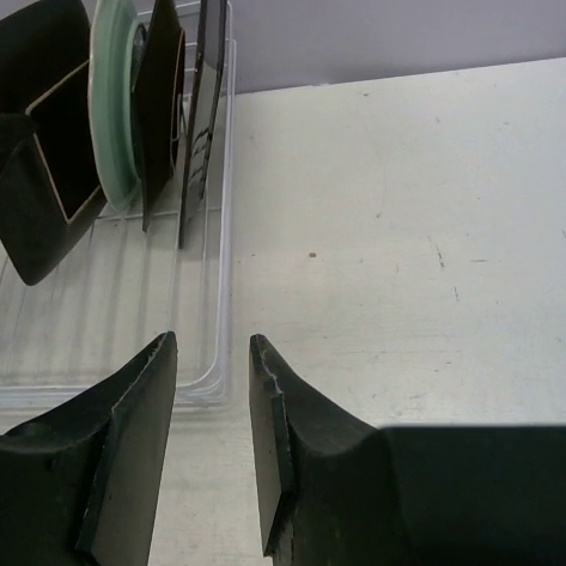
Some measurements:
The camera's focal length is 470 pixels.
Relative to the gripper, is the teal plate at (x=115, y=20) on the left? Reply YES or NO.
YES
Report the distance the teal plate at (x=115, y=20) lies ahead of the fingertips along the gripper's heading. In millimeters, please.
Roughly 306 mm.
